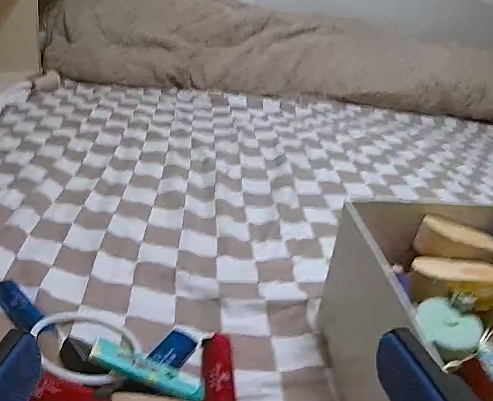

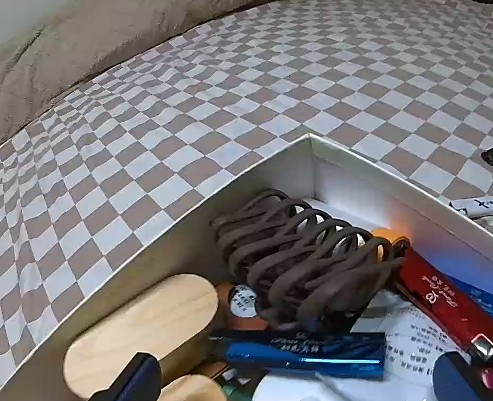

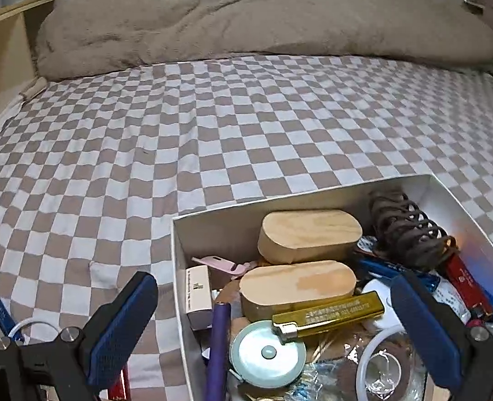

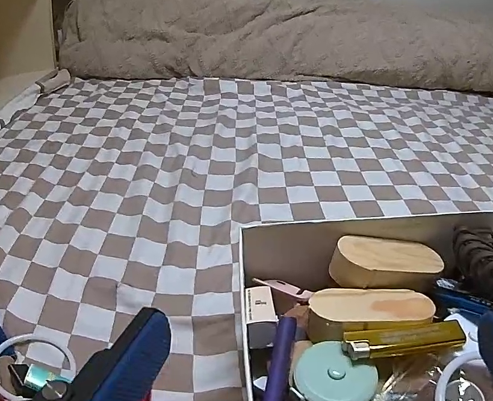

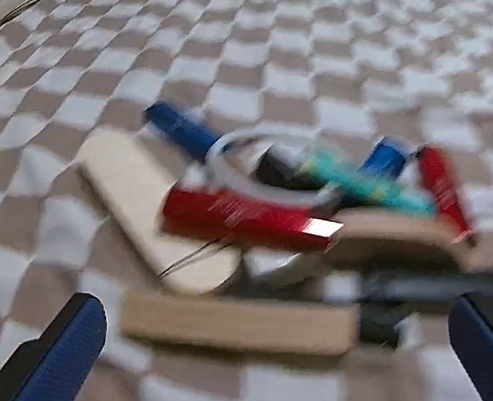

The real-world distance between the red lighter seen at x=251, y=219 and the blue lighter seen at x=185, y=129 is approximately 10 cm.
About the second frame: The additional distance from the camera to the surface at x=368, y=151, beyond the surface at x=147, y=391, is 25 cm.
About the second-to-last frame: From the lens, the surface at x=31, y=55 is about 85 cm away.
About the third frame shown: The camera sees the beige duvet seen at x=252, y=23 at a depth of 77 cm.
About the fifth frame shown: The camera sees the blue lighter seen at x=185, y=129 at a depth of 26 cm.
